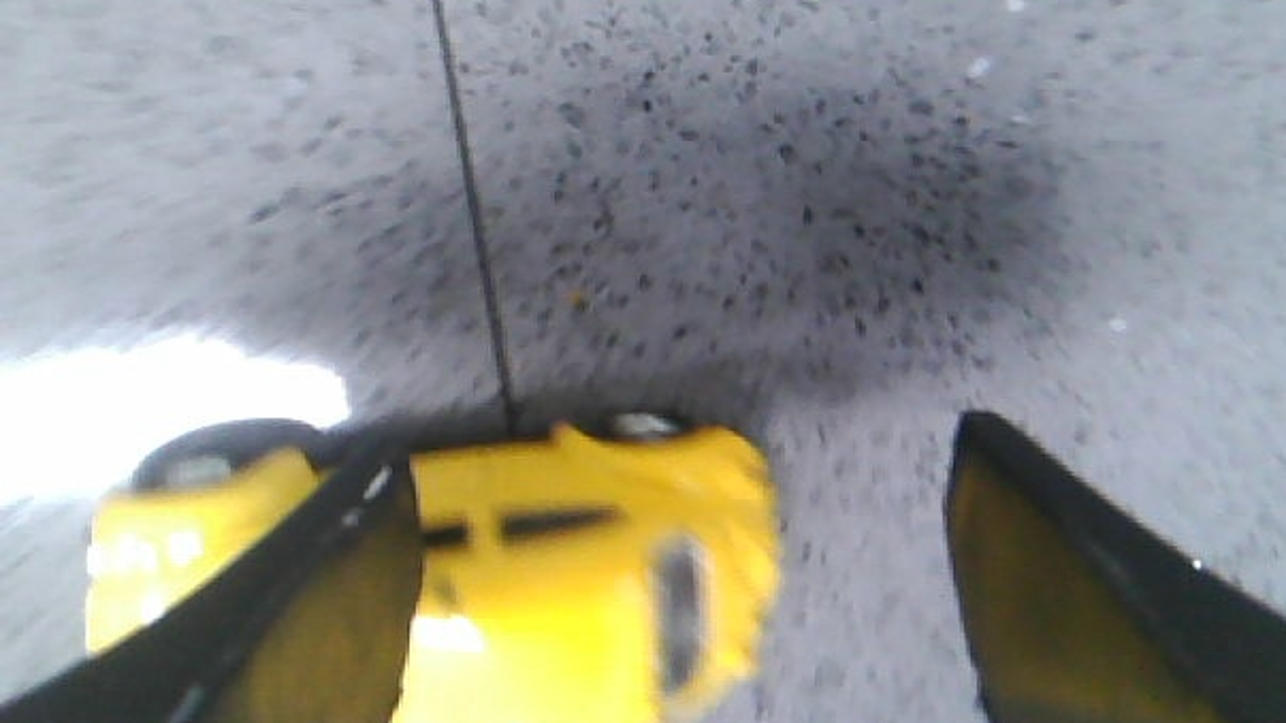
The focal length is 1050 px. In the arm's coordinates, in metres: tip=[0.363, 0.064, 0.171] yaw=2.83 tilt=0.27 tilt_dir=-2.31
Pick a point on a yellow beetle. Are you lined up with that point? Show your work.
Yellow beetle: pixel (600, 579)
Where the gripper would land: (656, 367)
Offset right in the image ≈ -0.011 m
Offset up in the image ≈ -0.020 m
Image right, in the arm's axes = (cos(yaw), sin(yaw)) = (cos(2.83), sin(2.83)) = (-0.952, 0.307)
Image up, in the arm's axes = (-sin(yaw), cos(yaw)) = (-0.307, -0.952)
Move = offset right × image right + offset up × image up = -0.011 × (-0.952, 0.307) + (-0.020) × (-0.307, -0.952) = (0.017, 0.016) m
Goal = tip + move = (0.363, 0.064) + (0.017, 0.016) = (0.380, 0.080) m
Length of the move = √(0.017² + 0.016²) = 0.023 m
Lined up (within 0.02 m)? 0.023 ≥ 0.02, so no
